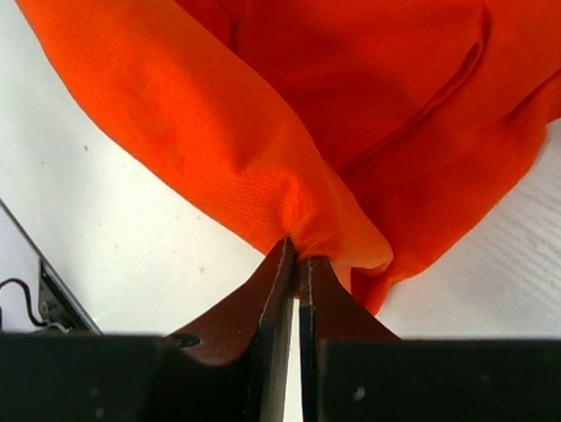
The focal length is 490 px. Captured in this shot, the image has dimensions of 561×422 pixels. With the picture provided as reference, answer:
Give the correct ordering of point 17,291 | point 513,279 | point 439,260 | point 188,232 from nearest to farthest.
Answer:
1. point 513,279
2. point 439,260
3. point 188,232
4. point 17,291

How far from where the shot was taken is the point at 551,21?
0.182m

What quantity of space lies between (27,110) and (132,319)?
28.5 centimetres

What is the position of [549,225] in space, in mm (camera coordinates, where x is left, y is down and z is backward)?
(-123, 7, -212)

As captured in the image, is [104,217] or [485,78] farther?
[104,217]

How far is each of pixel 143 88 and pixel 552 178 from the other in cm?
17.5

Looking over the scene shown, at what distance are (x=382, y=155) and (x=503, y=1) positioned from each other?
90 millimetres

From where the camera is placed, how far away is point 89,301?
0.594 metres

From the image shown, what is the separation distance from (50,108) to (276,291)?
20.96 inches

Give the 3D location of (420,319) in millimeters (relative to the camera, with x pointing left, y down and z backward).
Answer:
(-80, 62, -272)

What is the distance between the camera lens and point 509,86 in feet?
0.654

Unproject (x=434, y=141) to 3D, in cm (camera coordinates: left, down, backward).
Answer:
(-7.5, -3.4, -22.8)

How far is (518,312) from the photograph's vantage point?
231 millimetres

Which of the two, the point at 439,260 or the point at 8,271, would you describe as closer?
the point at 439,260

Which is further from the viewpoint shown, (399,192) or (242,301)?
(399,192)

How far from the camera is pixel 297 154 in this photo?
0.153 meters

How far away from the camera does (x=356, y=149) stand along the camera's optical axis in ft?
0.828

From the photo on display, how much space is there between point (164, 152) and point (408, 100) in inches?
4.92

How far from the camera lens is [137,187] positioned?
0.458 m

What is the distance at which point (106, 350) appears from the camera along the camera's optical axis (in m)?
0.034

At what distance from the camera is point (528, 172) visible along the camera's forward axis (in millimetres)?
212

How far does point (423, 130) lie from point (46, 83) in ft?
1.521

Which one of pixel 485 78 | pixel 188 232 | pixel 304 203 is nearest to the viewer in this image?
pixel 304 203
